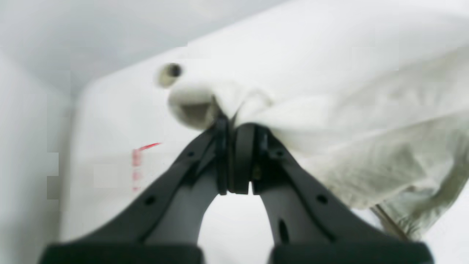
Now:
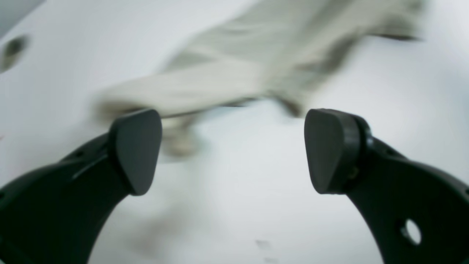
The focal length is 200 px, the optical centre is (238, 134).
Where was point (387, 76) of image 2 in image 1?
out of view
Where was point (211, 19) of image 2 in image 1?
[348, 94]
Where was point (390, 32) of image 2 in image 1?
out of view
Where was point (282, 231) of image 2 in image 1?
out of view
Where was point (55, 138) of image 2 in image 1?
hidden
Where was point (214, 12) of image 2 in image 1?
[352, 88]
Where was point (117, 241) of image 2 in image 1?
out of view
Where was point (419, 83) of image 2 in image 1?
out of view
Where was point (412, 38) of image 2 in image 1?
out of view
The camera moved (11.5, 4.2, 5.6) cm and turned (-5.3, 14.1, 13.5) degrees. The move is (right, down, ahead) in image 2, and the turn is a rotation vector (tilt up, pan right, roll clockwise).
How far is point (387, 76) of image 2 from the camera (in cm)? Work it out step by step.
Match in image 1: out of view, so can't triangulate
Estimated depth ≈ 24.0 cm
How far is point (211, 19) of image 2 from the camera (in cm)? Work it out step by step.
Match in image 1: (348, 94)
Lens distortion: small
Without the rotation = (348, 94) rotated by (5.3, -14.1, -13.5) degrees = (280, 61)
Shift in x = 280 − 211 = 69 px
Pixels from centre = 280 − 238 = 42 px
Depth = (focal length × move right − pixels from centre × move ahead) / shift = (200 × 11.5 − 42 × 5.6) / 69 = (2300 − 235.2) / 69 = 2064.8 / 69 = 29.9 cm
